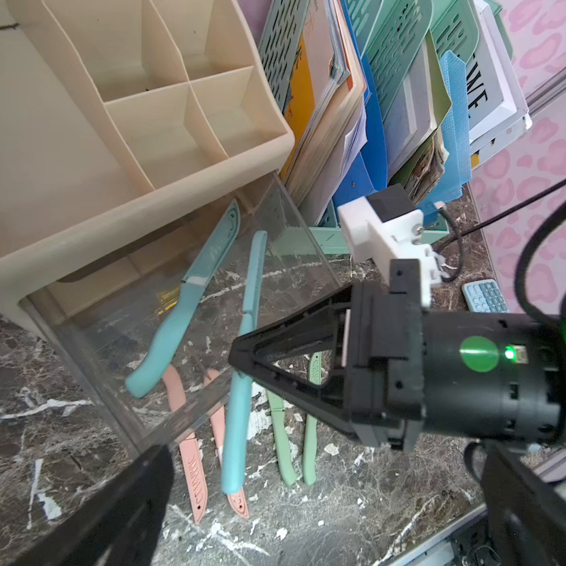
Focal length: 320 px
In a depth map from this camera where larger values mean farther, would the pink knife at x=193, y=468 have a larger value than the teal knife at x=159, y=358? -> Yes
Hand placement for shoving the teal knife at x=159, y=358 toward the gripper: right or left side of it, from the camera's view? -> Left
